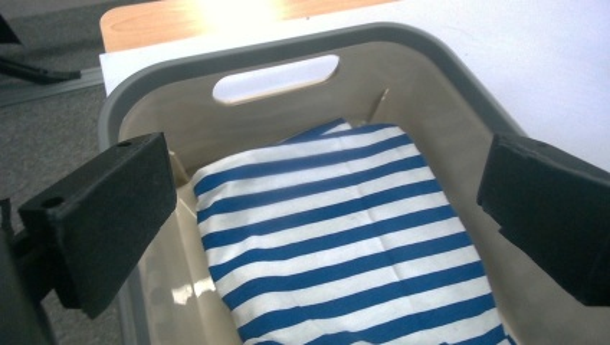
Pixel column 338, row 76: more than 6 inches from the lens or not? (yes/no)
Yes
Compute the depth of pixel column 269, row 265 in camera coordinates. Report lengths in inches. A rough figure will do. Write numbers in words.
Seven inches
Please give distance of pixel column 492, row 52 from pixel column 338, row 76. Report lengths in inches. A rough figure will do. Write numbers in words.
Nine inches
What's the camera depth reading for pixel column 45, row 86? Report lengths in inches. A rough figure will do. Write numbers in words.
Forty-three inches
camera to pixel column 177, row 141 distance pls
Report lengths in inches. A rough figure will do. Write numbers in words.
Eight inches
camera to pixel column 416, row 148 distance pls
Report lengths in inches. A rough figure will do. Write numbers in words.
Eight inches
